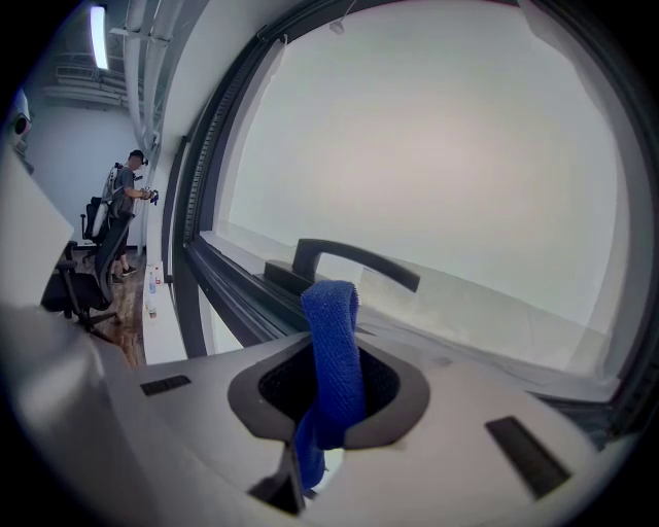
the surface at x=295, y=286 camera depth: 15.7 centimetres
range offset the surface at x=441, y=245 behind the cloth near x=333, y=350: 6.2 centimetres
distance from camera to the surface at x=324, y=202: 18.3 centimetres
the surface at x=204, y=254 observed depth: 26.7 centimetres
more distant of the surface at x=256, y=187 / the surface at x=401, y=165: The surface at x=256, y=187
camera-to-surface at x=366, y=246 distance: 15.7 centimetres
